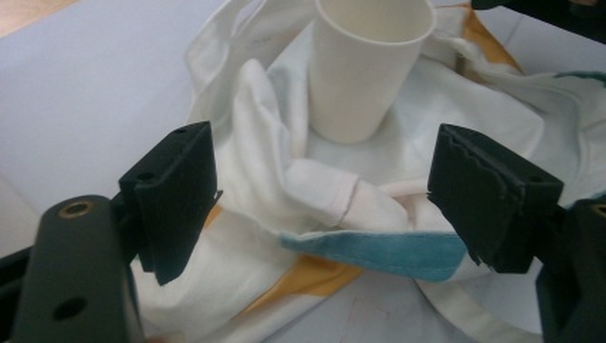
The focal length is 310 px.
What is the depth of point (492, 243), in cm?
8.0
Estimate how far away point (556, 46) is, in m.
0.352
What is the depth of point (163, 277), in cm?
8.1
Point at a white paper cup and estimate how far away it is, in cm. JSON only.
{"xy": [368, 65], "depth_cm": 18.4}
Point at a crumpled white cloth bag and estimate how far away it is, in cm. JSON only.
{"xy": [322, 193], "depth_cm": 16.2}
